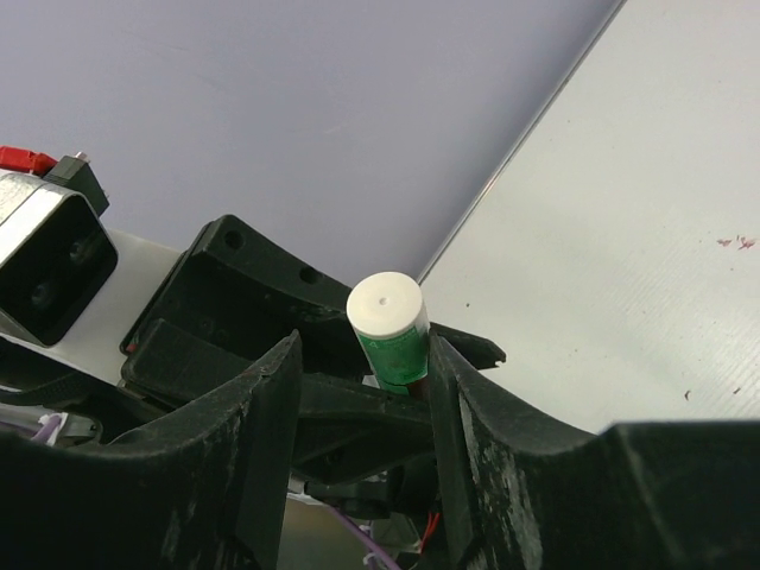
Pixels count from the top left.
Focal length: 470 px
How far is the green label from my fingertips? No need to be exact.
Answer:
1 centimetre
